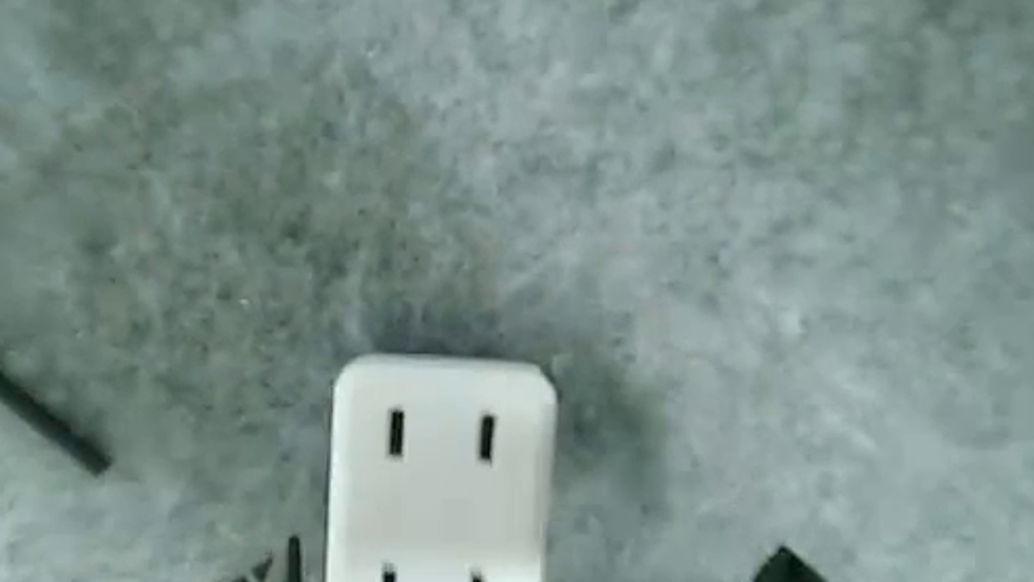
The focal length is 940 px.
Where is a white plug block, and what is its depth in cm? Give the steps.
Pixel: (440, 440)
Edge pixels: (326, 546), (543, 559)
Apparent size = √((543 - 326)² + (559 - 546)²) = 217 px
Physical size ≈ 3.0 cm
Depth = focal length × physical size / apparent size = 940 × 3.0 / 217 = 13.0 cm
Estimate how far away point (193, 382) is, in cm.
14.8
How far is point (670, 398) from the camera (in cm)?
14.0
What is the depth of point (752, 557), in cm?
14.6
